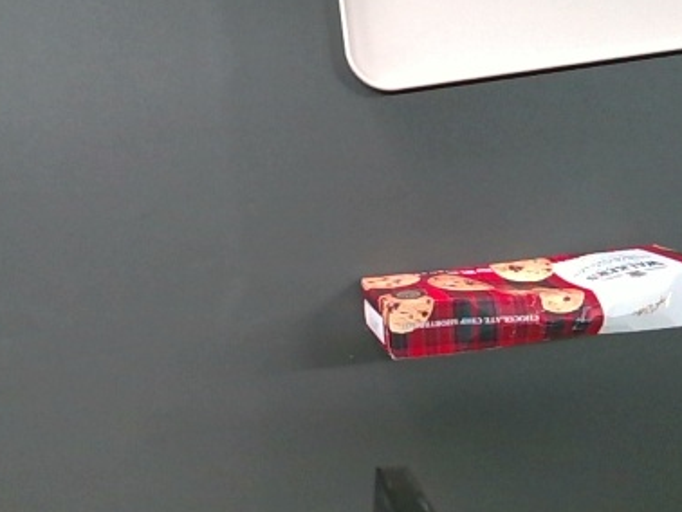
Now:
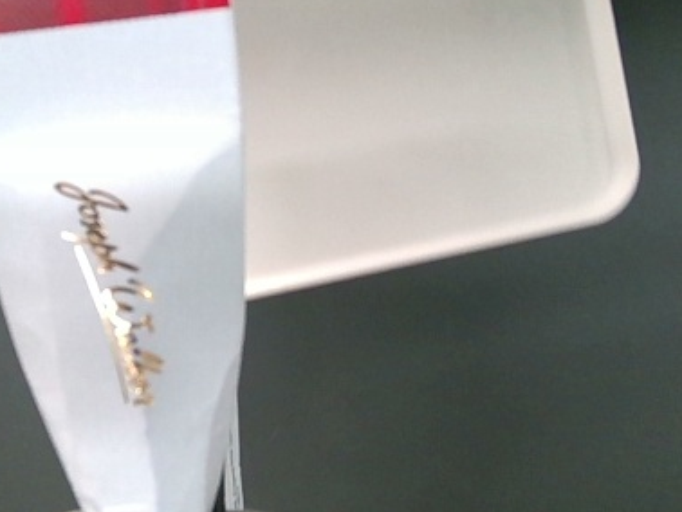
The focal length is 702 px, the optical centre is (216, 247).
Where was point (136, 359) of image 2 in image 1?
out of view
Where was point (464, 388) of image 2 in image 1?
out of view
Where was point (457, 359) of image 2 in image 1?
[680, 154]
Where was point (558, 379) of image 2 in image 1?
out of view
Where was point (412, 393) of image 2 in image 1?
[640, 179]
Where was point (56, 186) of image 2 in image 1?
out of view
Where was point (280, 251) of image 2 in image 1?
[551, 53]
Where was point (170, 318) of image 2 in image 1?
out of view
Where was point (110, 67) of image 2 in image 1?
out of view
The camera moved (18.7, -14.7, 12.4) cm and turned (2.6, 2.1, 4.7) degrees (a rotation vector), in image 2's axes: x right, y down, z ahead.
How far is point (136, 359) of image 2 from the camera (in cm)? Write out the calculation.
Match in image 1: out of view, so can't triangulate
Depth: about 9.3 cm
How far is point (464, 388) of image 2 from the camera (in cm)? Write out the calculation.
Match in image 1: out of view, so can't triangulate
Depth: about 44.1 cm
